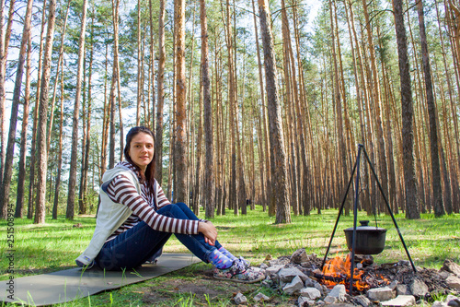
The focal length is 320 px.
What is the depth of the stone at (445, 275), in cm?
255.5
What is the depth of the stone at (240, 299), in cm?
225.8
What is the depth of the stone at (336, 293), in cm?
228.5
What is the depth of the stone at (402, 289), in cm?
235.4
